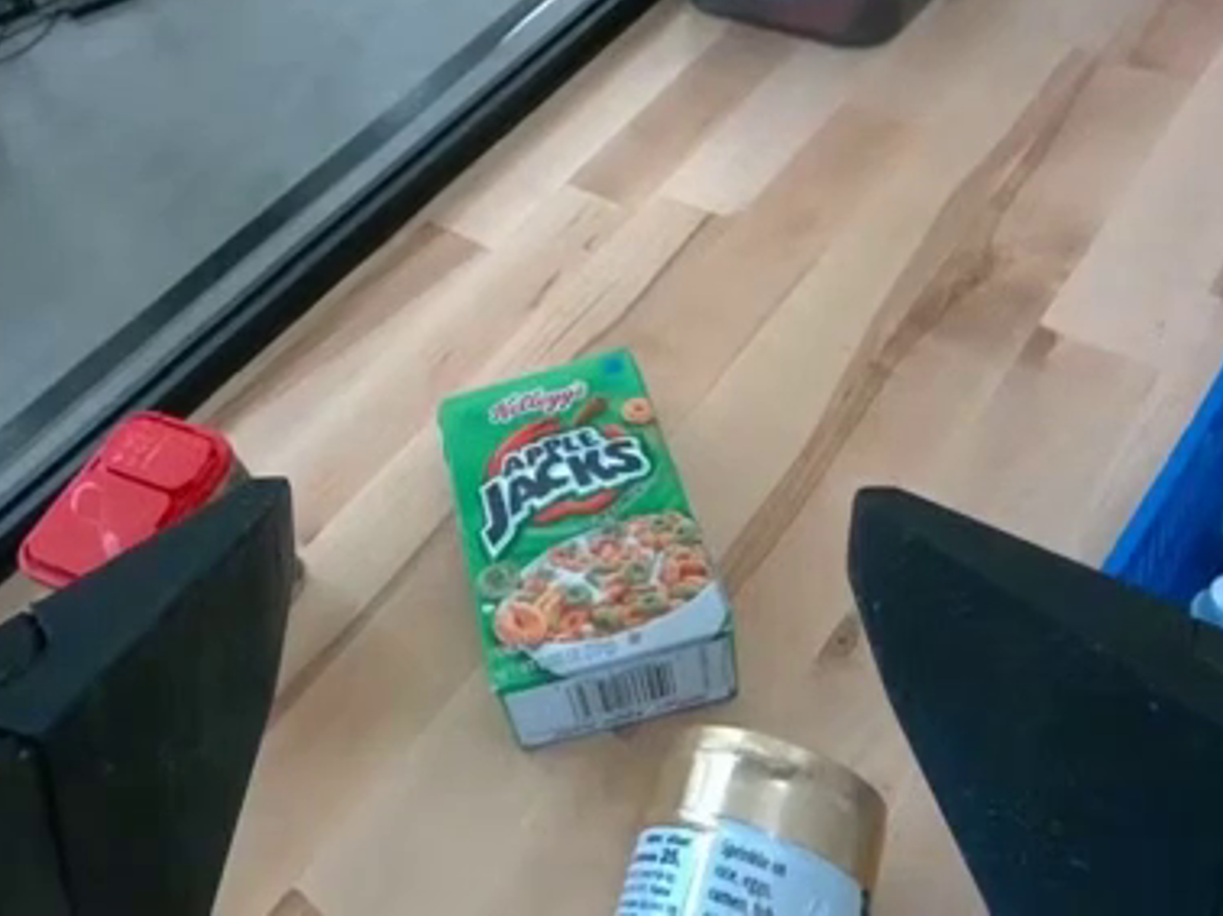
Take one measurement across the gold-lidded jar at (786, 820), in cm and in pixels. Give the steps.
True size ≈ 6.0 cm
Edges: (648, 820), (884, 820)
Size in pixels = 884 − 648 = 236 px
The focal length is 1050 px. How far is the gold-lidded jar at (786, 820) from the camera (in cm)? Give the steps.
Depth = focal length × true size ÷ size in pixels = 1050 × 6.0 ÷ 236 = 26.7 cm
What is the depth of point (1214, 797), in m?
0.06
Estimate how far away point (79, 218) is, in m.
2.35
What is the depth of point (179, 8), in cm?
293.0
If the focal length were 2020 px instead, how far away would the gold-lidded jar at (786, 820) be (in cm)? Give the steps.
Depth = focal length × true size ÷ size in pixels = 2020 × 6.0 ÷ 236 = 51.4 cm
